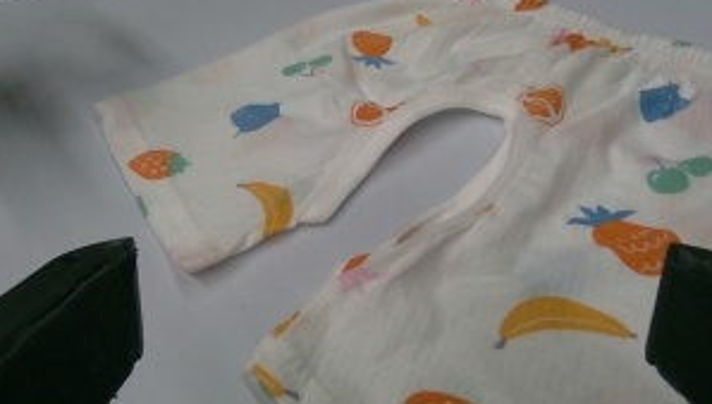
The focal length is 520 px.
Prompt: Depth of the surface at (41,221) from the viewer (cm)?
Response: I'd say 25.0 cm.

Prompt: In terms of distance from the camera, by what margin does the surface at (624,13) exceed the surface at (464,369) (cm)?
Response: 15.2 cm behind.

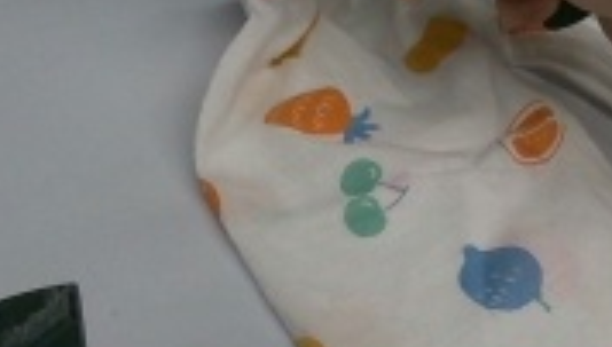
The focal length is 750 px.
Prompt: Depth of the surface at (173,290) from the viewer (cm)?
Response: I'd say 21.8 cm.

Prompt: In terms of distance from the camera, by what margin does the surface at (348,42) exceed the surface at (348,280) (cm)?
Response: 9.3 cm behind.

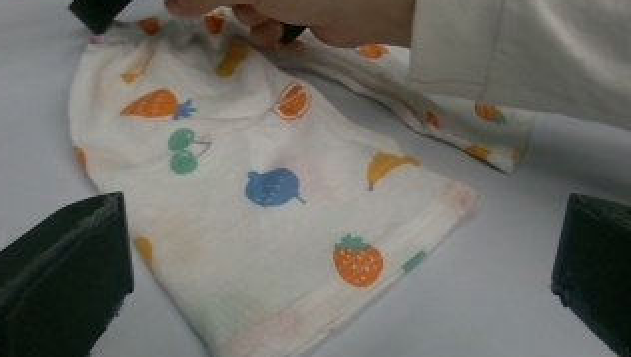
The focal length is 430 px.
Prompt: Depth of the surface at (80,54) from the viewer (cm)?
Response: I'd say 29.2 cm.

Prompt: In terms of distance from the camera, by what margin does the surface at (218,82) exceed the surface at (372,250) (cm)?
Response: 8.4 cm behind.

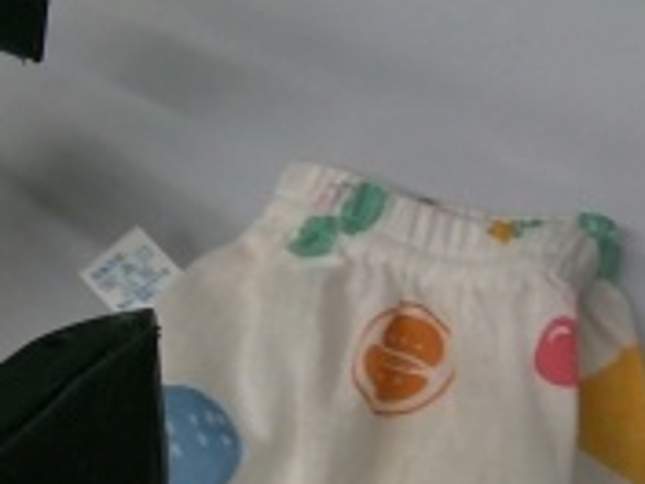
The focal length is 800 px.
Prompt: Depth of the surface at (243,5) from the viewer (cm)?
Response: I'd say 31.8 cm.

